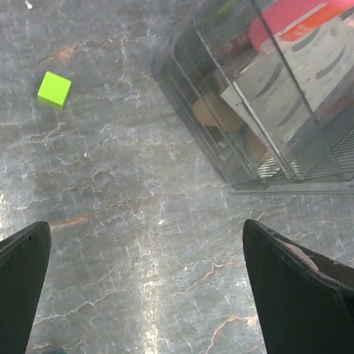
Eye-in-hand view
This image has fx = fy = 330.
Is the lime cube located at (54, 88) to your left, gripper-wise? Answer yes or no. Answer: yes
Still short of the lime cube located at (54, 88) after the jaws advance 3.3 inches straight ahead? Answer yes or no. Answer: yes
